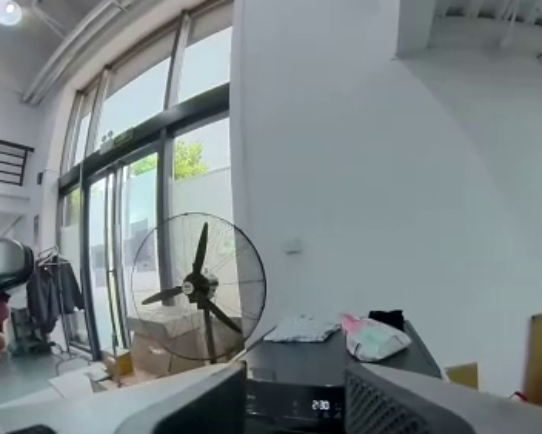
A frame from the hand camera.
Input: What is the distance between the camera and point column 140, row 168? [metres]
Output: About 2.75 m.
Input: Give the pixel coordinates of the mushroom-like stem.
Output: No mushroom-like stem in this image.
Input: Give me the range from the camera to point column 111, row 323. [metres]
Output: About 2.58 m.
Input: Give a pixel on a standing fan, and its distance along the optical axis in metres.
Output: column 199, row 288, 1.26 m
